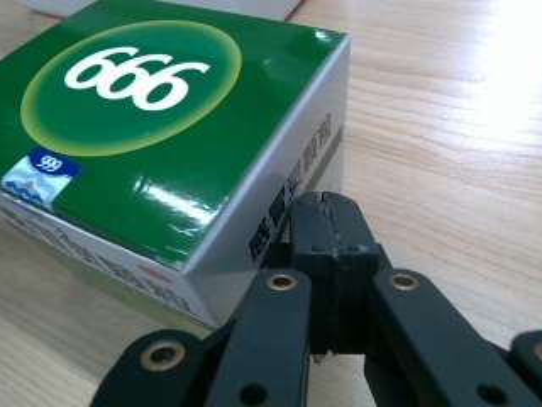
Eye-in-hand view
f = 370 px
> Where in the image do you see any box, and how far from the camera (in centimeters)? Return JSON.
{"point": [143, 102], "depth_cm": 9}
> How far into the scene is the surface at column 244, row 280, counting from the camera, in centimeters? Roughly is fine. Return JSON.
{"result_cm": 8}
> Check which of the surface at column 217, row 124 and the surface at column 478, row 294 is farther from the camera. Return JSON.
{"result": "surface at column 478, row 294"}
